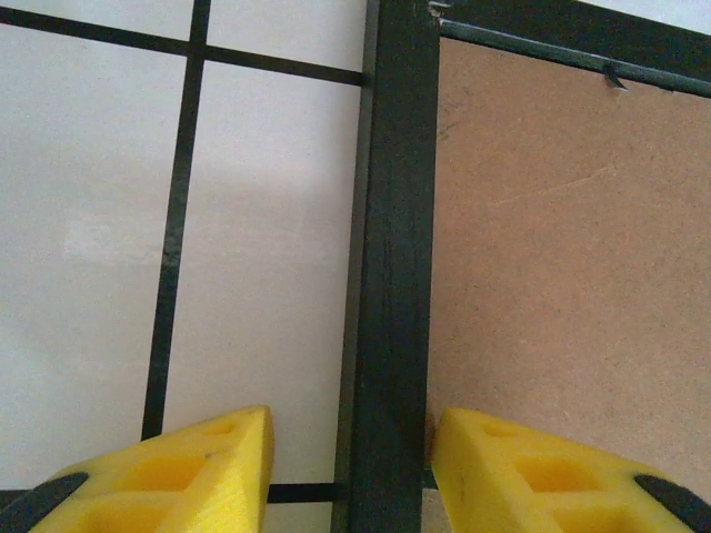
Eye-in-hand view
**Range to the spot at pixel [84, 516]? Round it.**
about 6 cm

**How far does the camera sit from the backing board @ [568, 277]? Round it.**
about 12 cm

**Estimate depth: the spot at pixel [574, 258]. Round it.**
about 12 cm

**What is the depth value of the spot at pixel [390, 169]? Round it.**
about 10 cm

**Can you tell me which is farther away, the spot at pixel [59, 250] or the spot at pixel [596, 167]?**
the spot at pixel [596, 167]

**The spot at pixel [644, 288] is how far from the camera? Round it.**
about 12 cm

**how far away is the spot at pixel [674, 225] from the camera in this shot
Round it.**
about 13 cm

